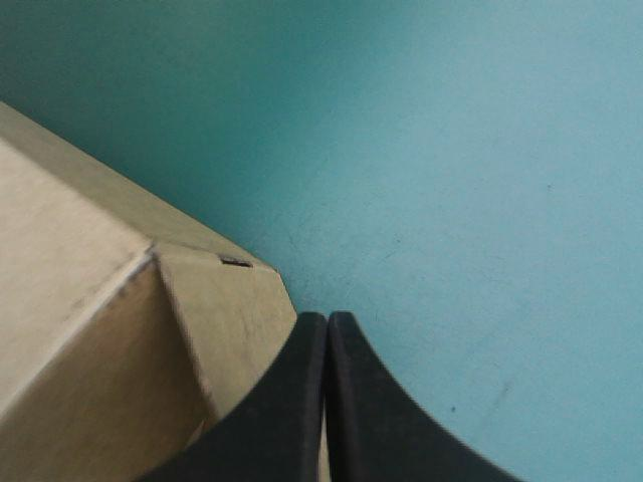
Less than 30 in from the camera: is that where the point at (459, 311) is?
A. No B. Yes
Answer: B
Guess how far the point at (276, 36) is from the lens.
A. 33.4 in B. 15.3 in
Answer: B
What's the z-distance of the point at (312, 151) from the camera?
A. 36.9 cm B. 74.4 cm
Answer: A
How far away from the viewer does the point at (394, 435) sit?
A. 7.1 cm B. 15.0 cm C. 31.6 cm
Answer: A
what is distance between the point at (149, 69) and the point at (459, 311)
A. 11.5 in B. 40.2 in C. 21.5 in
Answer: A
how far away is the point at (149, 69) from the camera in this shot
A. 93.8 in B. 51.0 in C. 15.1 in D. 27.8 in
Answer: C
